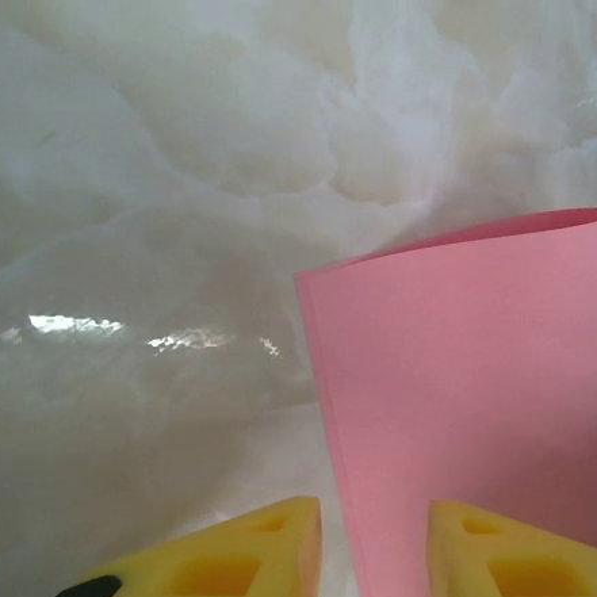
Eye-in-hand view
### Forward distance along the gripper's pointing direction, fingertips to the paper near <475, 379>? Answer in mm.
36 millimeters forward.

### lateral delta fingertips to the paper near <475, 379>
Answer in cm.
Maybe 2.3 centimeters to the right.

